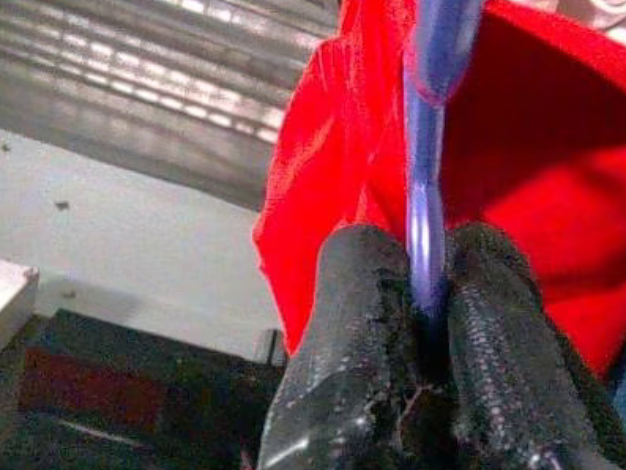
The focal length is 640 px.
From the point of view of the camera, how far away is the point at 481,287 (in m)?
0.071

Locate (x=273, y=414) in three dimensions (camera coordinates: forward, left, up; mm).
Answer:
(65, 4, -18)

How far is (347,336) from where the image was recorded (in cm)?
6.7

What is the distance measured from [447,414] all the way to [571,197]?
0.627 ft

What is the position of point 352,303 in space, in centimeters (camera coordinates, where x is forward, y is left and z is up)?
(7.1, -0.5, -0.8)

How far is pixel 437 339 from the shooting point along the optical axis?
0.073 metres

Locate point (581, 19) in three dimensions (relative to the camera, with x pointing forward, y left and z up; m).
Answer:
(0.256, -0.115, 0.092)

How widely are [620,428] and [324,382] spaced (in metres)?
0.029

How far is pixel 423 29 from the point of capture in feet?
0.202

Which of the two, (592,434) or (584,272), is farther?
(584,272)

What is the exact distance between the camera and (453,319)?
7.0 cm

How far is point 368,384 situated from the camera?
0.062m

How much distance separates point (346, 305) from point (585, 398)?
2.7 cm

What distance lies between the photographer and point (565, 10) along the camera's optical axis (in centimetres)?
25.7

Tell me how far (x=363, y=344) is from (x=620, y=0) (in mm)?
239

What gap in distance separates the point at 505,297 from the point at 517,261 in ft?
0.039

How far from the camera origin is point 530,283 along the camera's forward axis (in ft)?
0.252

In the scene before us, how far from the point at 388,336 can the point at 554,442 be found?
0.77 inches

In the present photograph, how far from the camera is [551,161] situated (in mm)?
236
